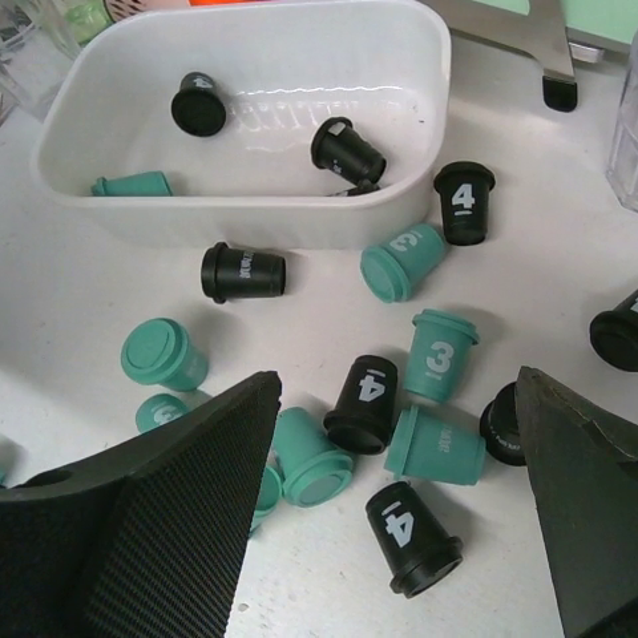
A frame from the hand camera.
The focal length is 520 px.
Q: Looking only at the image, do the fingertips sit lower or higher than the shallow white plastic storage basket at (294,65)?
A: Lower.
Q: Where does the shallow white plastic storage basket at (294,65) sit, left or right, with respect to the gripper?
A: Left.
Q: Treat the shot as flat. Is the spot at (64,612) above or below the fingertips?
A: Below.
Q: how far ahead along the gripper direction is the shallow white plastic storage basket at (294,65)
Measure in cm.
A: 29.7 centimetres.
